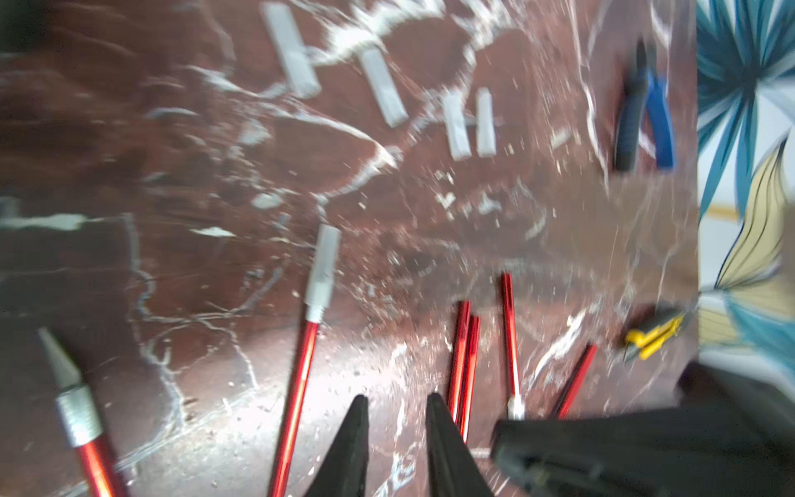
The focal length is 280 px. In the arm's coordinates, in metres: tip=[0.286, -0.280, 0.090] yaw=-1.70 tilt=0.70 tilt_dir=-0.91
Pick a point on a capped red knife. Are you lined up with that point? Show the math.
Capped red knife: at (301, 378)
Where the gripper would land if lowered straight down: (330, 343)
Gap right in the picture ≈ -0.016 m
Gap up in the picture ≈ -0.014 m
Picture right, in the arm's axes = (cos(yaw), sin(yaw)) = (cos(-1.70), sin(-1.70)) = (-0.129, -0.992)
Picture up, in the arm's axes = (-sin(yaw), cos(yaw)) = (0.992, -0.129)
Move = gap right * picture right + gap up * picture up = -0.016 * (-0.129, -0.992) + (-0.014) * (0.992, -0.129) = (-0.012, 0.018) m
Target = tip + move = (0.286, -0.280) + (-0.012, 0.018) = (0.274, -0.262) m
Distance to move = sqrt((-0.012)^2 + 0.018^2) = 0.022 m
Lined up (within 0.02 m)? 0.022 >= 0.02, so no
